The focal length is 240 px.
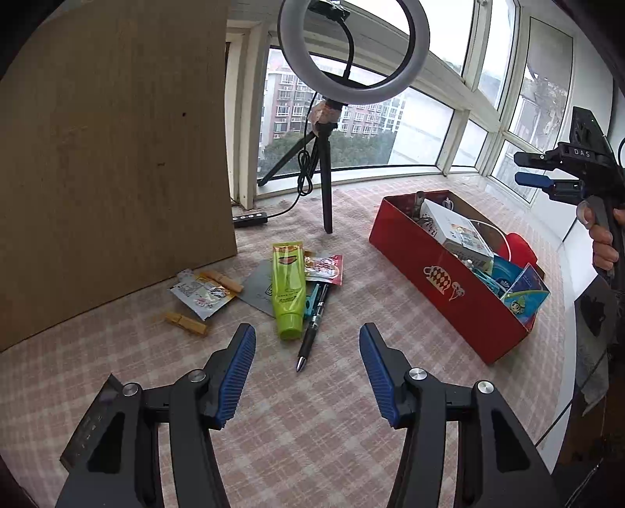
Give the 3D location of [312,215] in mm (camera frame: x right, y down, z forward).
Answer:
(8, -95, 446)

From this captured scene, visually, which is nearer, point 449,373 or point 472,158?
point 449,373

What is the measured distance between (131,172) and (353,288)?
322mm

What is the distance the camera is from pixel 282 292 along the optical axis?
0.933 feet

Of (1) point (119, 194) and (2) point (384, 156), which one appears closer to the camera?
(1) point (119, 194)

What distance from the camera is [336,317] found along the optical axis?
0.954ft

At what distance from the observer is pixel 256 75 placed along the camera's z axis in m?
0.27

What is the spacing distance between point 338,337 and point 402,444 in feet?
0.48

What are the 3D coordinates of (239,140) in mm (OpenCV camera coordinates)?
(-115, -208, 349)

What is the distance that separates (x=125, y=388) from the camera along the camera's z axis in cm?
5.9

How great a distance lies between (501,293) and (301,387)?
0.32 metres

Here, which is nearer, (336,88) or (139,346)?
(139,346)

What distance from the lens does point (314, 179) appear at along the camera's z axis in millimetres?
535

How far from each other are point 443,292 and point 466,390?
272 millimetres

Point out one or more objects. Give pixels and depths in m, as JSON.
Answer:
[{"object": "red box", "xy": [449, 288], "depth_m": 0.292}, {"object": "grey card", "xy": [257, 287], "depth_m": 0.300}, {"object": "white sachet", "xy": [201, 293], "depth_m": 0.263}, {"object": "red snack packet", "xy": [324, 268], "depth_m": 0.338}, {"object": "white box", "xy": [455, 230], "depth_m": 0.321}, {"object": "tripod", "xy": [328, 156], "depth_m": 0.366}]

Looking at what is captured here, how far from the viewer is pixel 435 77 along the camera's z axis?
44.7 centimetres

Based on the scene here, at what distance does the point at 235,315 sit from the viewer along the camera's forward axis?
0.27 meters

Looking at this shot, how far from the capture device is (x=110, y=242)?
214 millimetres
